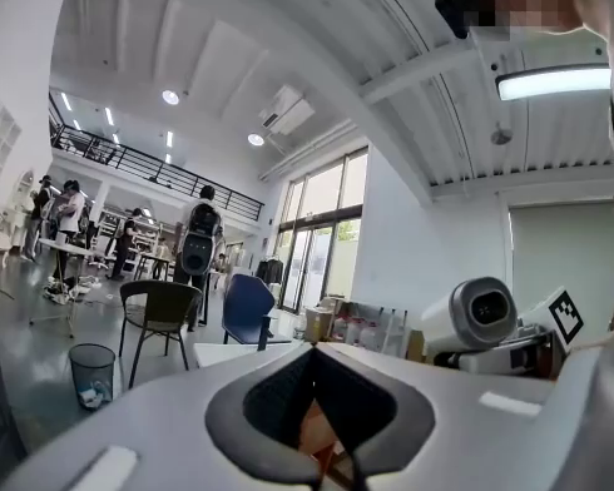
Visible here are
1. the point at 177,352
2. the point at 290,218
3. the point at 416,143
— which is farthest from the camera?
the point at 290,218

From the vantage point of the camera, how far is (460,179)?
7.453ft

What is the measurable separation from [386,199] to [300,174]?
381.0 cm

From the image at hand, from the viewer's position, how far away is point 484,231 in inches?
79.54

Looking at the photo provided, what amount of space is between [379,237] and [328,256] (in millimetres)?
1504

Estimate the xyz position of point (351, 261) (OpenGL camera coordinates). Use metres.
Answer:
(0.971, -0.341, -4.048)

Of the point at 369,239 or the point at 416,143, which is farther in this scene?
the point at 369,239

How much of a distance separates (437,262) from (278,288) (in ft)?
14.03

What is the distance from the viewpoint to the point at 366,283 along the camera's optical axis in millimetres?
3223

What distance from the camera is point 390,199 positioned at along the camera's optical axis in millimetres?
3309

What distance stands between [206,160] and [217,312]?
17.407 feet

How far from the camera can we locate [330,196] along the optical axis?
5.10m

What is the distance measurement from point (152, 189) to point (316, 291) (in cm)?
580.1

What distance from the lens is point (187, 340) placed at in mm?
1749

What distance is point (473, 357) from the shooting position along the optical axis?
13.2 cm

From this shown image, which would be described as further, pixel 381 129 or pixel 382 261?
pixel 382 261

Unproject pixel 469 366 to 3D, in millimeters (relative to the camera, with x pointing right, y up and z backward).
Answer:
(162, -121, -132)

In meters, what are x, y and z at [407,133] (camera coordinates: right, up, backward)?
(1.142, 1.300, -1.836)

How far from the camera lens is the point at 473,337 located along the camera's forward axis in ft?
0.43

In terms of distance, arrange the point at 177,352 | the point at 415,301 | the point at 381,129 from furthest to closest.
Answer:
the point at 415,301 → the point at 381,129 → the point at 177,352

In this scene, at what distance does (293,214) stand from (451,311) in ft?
19.94

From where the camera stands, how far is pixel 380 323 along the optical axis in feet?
7.89

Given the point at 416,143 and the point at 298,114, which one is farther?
the point at 298,114
